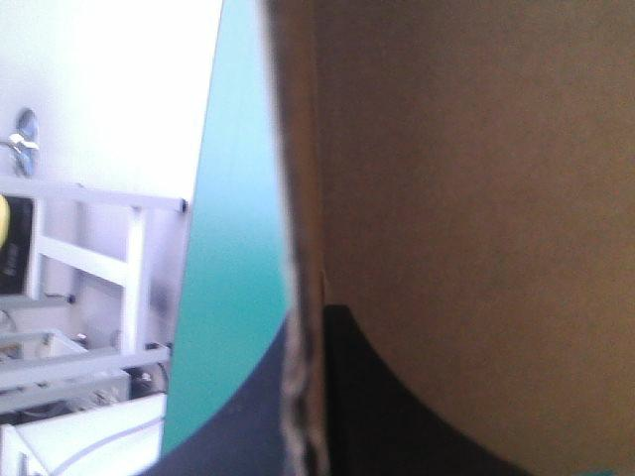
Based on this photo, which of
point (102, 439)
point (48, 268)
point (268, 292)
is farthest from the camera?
point (48, 268)

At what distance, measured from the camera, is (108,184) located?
7.531 ft

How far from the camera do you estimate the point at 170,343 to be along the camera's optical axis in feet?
6.55

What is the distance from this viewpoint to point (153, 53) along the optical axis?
2.10 metres

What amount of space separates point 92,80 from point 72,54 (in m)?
0.32

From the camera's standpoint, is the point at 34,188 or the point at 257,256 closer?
the point at 257,256

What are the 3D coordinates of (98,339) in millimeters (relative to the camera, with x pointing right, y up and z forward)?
(-1041, -610, 2396)

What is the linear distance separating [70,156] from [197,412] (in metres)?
2.49

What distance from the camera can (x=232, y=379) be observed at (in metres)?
0.42

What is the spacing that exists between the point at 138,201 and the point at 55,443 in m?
0.82

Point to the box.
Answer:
(476, 198)

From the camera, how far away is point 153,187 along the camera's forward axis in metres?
2.04

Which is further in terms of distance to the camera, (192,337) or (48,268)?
(48,268)

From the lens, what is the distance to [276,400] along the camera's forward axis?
7.7 centimetres

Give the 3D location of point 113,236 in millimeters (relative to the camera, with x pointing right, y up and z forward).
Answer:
(-902, -102, 2225)

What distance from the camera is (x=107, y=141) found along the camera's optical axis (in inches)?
91.68

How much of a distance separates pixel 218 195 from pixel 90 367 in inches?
61.49

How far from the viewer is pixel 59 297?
8.956 feet
